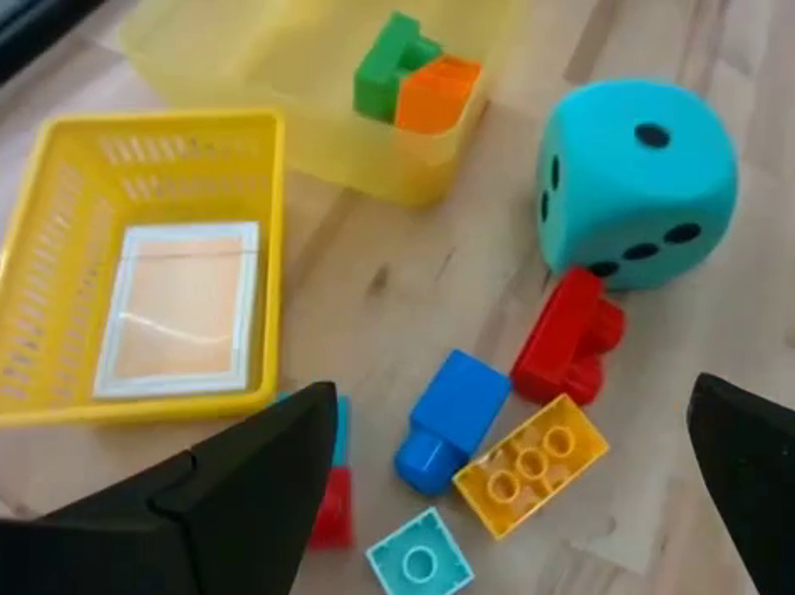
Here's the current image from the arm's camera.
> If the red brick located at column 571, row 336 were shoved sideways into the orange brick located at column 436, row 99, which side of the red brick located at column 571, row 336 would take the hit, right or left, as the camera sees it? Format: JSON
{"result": "left"}
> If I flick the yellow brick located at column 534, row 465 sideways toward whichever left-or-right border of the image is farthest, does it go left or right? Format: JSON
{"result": "left"}
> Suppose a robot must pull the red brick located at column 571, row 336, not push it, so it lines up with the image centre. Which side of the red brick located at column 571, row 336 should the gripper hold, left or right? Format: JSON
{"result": "left"}
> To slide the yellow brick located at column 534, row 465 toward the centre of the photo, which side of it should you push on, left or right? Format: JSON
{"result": "right"}
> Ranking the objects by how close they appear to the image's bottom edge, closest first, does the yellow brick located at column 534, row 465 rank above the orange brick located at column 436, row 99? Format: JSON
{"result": "yes"}
